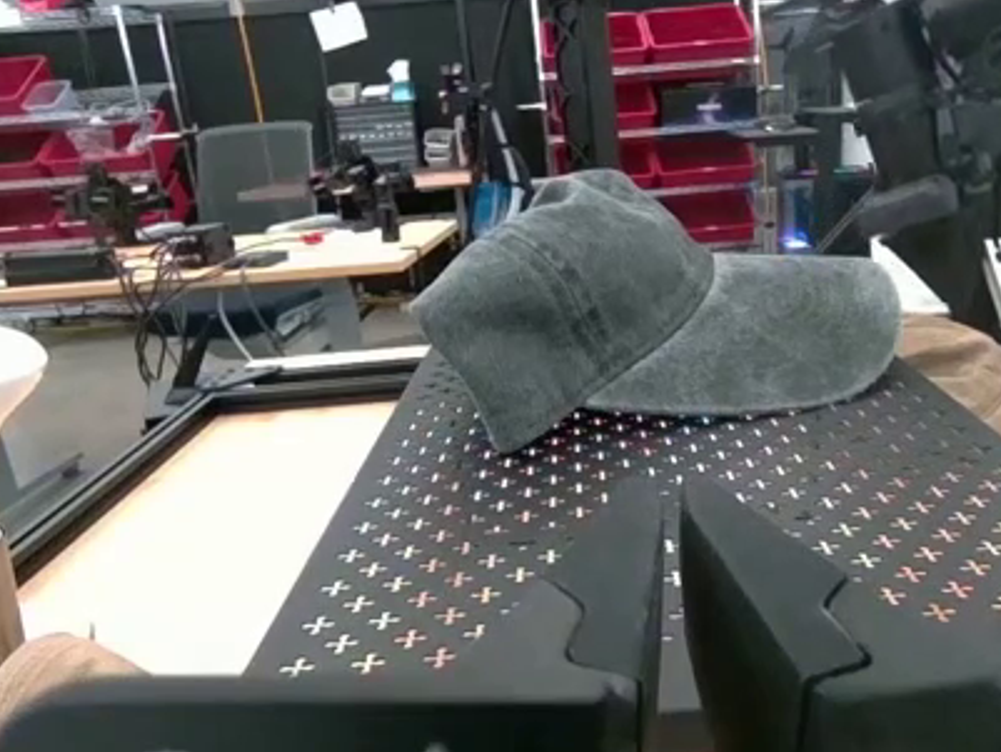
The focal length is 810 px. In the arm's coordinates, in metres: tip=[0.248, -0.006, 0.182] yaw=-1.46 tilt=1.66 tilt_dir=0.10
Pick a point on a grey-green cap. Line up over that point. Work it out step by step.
Grey-green cap: at (645, 298)
Going straight down, the gripper lands: below the picture
Offset right in the picture ~ 0.006 m
Offset up in the picture ~ 0.208 m
Picture right, in the arm's axes = (cos(yaw), sin(yaw)) = (cos(-1.46), sin(-1.46)) = (0.111, -0.994)
Picture up, in the arm's axes = (-sin(yaw), cos(yaw)) = (0.994, 0.111)
Move = offset right * picture right + offset up * picture up = 0.006 * (0.111, -0.994) + 0.208 * (0.994, 0.111) = (0.207, 0.017) m
Goal = tip + move = (0.248, -0.006) + (0.207, 0.017) = (0.455, 0.011) m
Distance to move = sqrt(0.207**2 + 0.017**2) = 0.208 m
Lined up to begin with (within 0.02 m)? 0.208 >= 0.02, so no
